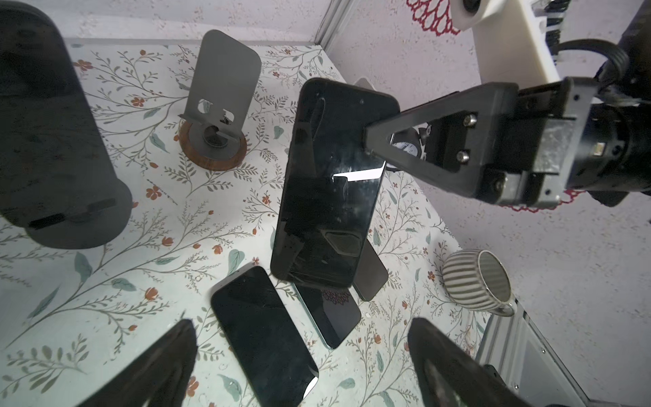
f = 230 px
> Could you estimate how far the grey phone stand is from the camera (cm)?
Maybe 27.0 cm.
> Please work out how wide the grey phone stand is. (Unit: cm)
It measures about 7.0 cm.
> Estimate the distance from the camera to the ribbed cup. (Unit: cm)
38.5 cm.
